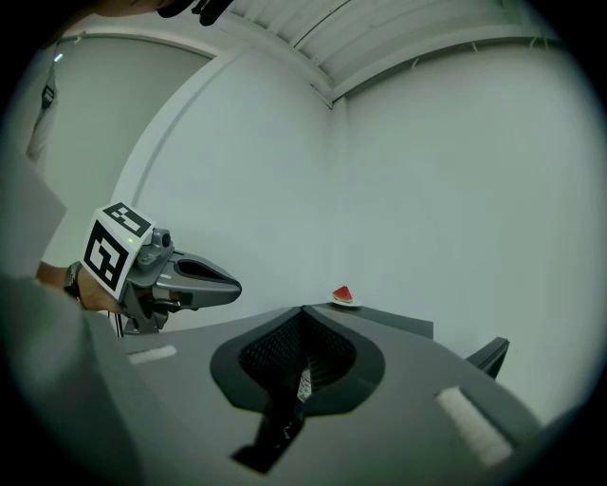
Prompt: point x=202, y=281 or point x=419, y=266 nearer to camera
Response: point x=202, y=281

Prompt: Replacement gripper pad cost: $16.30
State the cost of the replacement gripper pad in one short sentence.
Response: The replacement gripper pad costs $16.30.

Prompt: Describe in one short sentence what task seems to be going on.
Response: Someone seems to be using hand-held grippers, perhaps to handle the small plate of food ahead.

Prompt: Is point x=191, y=225 at a shallower depth than point x=413, y=140? Return a boolean.
Response: true

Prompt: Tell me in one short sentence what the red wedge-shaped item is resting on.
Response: The red wedge-shaped item is resting on a small white plate.

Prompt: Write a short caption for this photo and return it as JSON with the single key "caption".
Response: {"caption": "Fisheye view of a hand-held gripper with black-and-white markers in a plain white-walled room"}

